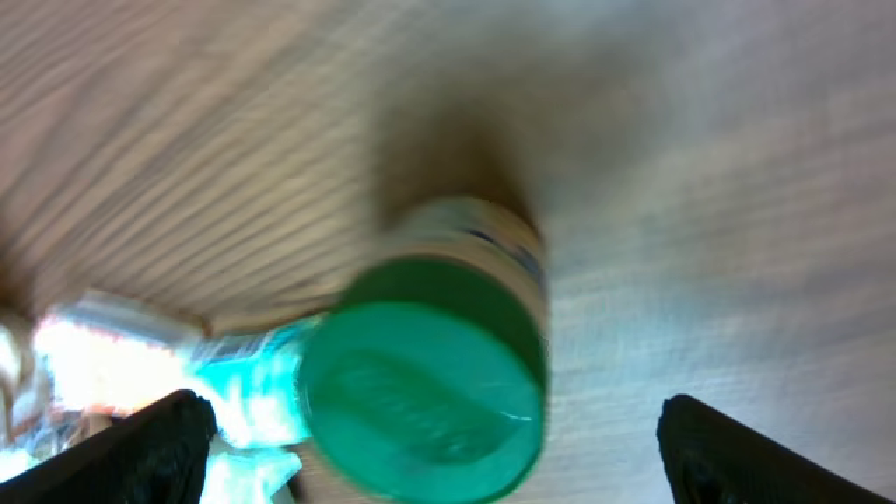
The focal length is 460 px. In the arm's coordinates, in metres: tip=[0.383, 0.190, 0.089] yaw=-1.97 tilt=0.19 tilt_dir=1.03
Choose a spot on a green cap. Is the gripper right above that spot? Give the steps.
Green cap: at (424, 377)
Going straight down, the gripper lands at: (451, 386)
Offset right in the picture ≈ -0.006 m
Offset up in the picture ≈ 0.002 m
Picture right, in the arm's axes = (cos(yaw), sin(yaw)) = (cos(-1.97), sin(-1.97)) = (-0.389, -0.921)
Picture up, in the arm's axes = (-sin(yaw), cos(yaw)) = (0.921, -0.389)
Move = offset right × picture right + offset up × picture up = -0.006 × (-0.389, -0.921) + 0.002 × (0.921, -0.389) = (0.004, 0.005) m
New position = tip + move = (0.383, 0.190) + (0.004, 0.005) = (0.387, 0.195) m
Length of the move = √(0.004² + 0.005²) = 0.006 m
Lined up (within 0.02 m)? 0.006 < 0.02, so yes
